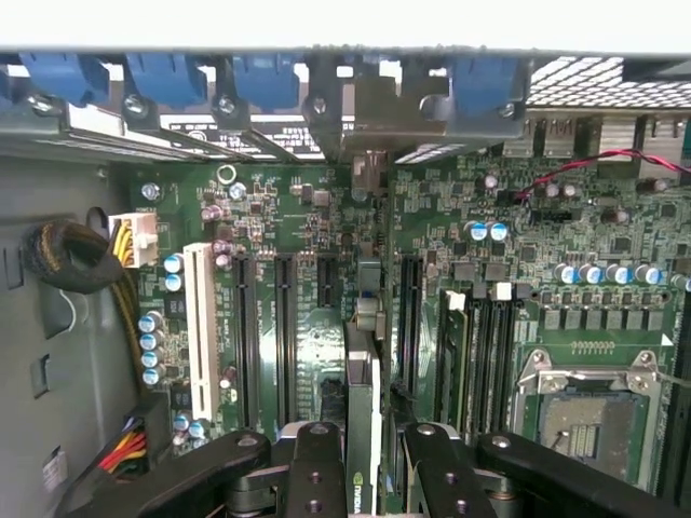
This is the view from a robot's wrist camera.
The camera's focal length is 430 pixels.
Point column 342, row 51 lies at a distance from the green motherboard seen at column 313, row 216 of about 15.3 cm.
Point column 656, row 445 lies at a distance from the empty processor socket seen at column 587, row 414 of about 4.4 cm.
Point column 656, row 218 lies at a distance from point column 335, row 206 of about 15.7 cm.
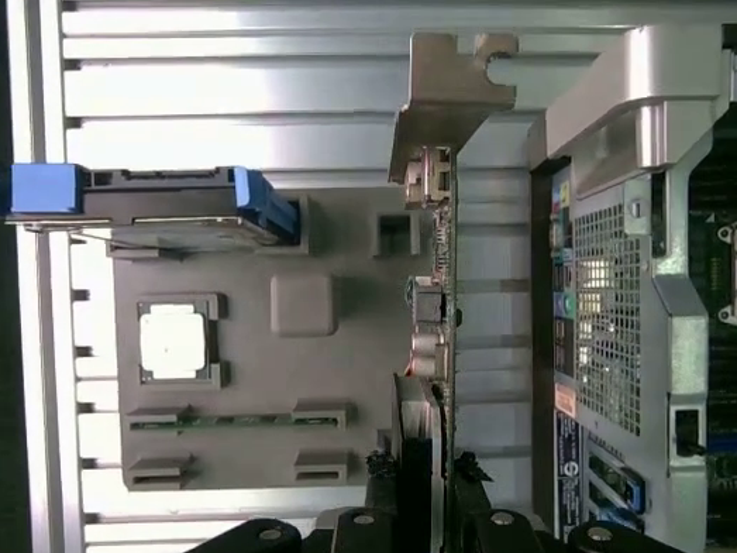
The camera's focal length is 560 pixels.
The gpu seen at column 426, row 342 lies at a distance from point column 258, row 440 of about 27.1 cm.
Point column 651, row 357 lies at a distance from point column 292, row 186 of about 25.9 cm.
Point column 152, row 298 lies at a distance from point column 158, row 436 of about 9.7 cm.
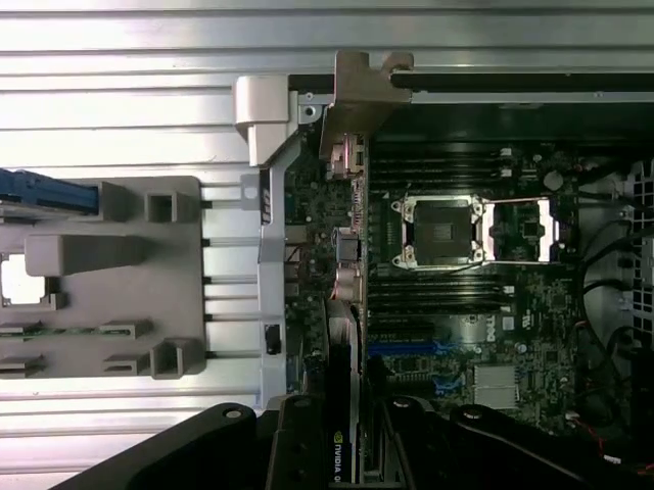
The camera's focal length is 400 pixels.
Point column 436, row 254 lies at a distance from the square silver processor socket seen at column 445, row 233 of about 2.3 cm.
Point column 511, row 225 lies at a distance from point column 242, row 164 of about 28.5 cm.
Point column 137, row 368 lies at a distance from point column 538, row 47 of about 53.5 cm.
